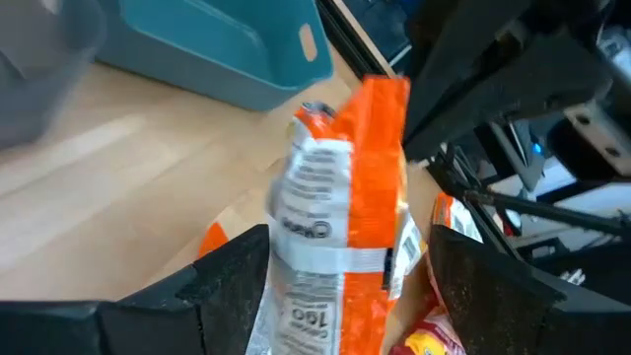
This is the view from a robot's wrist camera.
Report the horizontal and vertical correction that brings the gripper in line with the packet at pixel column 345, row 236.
Slide 0.2 cm left and 0.7 cm up.

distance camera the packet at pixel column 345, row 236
Close to 9.7 cm.

